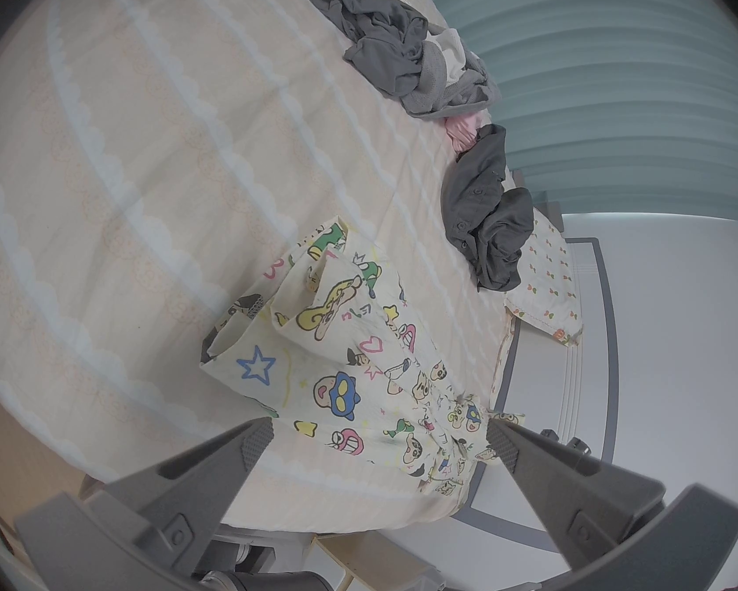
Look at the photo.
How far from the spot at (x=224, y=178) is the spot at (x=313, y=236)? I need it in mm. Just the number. 84
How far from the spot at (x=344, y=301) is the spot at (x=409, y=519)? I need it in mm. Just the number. 476
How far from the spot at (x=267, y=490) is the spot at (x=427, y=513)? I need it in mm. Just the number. 441
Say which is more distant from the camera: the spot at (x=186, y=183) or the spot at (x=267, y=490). spot at (x=267, y=490)
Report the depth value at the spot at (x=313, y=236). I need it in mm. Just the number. 193
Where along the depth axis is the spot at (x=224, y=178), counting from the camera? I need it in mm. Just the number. 140
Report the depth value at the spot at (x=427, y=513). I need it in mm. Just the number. 371
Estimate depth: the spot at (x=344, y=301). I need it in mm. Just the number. 161
